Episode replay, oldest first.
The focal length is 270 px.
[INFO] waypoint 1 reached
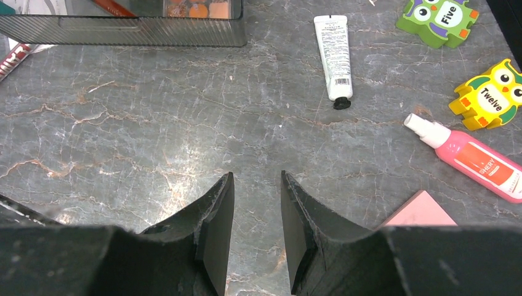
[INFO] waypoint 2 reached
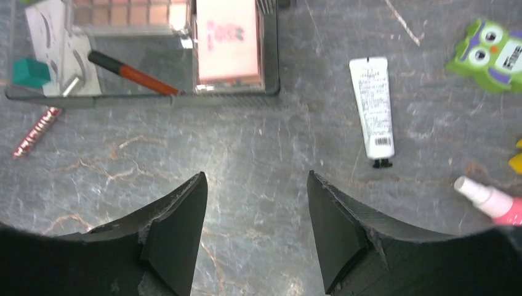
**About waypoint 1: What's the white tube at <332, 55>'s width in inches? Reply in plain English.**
That'd be about 1.1 in.

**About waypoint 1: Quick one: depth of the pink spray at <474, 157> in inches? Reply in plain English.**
That's 9.6 in.

